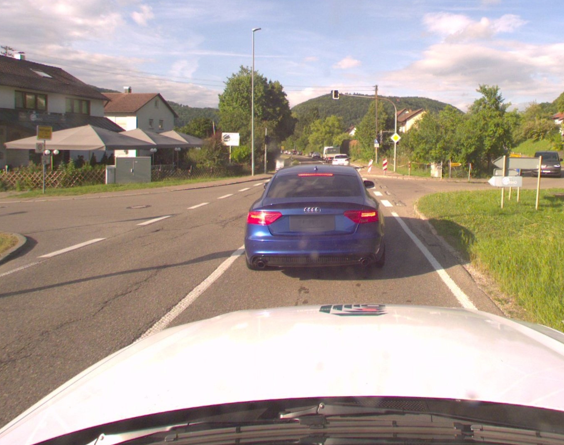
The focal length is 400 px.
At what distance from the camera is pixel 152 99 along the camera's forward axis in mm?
53456

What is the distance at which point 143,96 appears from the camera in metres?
53.8

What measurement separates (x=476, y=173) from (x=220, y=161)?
18133 millimetres

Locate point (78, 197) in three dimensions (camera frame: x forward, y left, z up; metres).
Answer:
(20.43, 9.15, 1.34)

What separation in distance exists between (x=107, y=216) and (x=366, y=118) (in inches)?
1762

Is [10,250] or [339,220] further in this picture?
[10,250]

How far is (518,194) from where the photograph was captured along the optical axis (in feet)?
47.8

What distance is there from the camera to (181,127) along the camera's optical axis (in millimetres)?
43713

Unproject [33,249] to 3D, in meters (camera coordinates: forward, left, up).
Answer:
(8.37, 4.41, -0.38)

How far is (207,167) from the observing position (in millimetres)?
32219

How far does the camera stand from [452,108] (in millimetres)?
26032

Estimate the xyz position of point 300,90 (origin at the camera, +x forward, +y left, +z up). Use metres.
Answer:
(46.63, -2.35, 15.51)

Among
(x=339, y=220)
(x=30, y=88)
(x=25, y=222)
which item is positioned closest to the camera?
(x=339, y=220)

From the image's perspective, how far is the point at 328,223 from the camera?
190 inches

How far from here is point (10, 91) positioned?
109 feet

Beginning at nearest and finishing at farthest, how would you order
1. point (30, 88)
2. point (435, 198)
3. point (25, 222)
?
1. point (435, 198)
2. point (25, 222)
3. point (30, 88)

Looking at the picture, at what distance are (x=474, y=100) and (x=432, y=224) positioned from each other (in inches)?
904

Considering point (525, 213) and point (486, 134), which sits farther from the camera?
point (486, 134)

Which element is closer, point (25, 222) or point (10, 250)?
point (10, 250)

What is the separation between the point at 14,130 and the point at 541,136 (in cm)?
6875

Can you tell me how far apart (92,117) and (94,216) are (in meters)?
32.4

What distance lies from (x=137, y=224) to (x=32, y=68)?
122 feet

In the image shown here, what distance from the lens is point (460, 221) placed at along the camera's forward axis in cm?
823
